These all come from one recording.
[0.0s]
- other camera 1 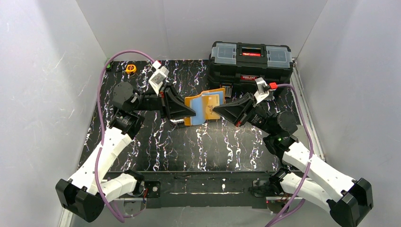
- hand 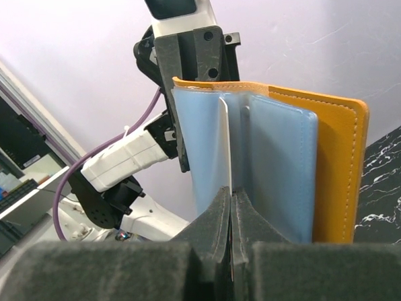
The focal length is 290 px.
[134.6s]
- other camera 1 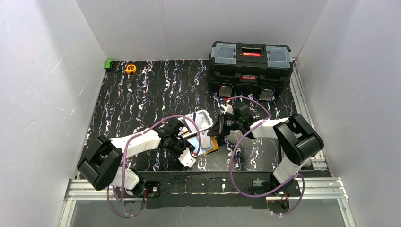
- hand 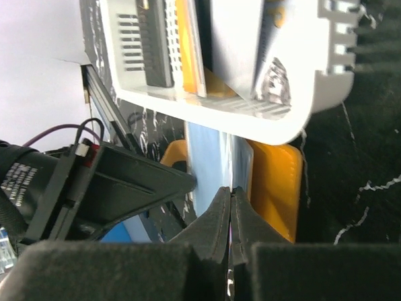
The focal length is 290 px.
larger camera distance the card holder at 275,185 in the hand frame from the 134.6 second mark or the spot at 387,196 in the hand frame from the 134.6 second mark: The card holder at 275,185 in the hand frame from the 134.6 second mark
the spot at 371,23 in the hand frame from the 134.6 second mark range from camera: 107 mm
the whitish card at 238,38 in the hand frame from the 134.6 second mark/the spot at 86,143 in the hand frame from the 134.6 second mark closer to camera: The whitish card at 238,38 in the hand frame from the 134.6 second mark
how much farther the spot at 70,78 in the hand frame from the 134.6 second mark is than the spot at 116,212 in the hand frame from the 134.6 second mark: 477 mm
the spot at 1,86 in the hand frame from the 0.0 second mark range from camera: 751 mm
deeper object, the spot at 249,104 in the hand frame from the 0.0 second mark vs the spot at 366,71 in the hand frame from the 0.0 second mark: The spot at 366,71 in the hand frame from the 0.0 second mark
